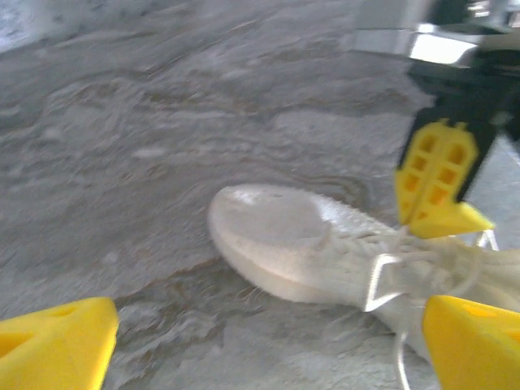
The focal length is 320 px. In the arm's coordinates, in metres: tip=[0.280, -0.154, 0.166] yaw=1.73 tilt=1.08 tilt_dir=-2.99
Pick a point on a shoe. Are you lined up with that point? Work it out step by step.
Shoe: at (307, 248)
Going straight down, the gripper lands at: (266, 378)
Offset right in the image ≈ 0.028 m
Offset up in the image ≈ 0.075 m
Image right, in the arm's axes = (cos(yaw), sin(yaw)) = (cos(1.73), sin(1.73)) = (-0.159, 0.987)
Image up, in the arm's axes = (-sin(yaw), cos(yaw)) = (-0.987, -0.159)
Move = offset right * image right + offset up * image up = 0.028 * (-0.159, 0.987) + 0.075 * (-0.987, -0.159) = (-0.078, 0.016) m
New position = tip + move = (0.280, -0.154) + (-0.078, 0.016) = (0.202, -0.138) m
Distance to move = sqrt((-0.078)^2 + 0.016^2) = 0.080 m
Lined up (within 0.02 m)? 0.080 >= 0.02, so no
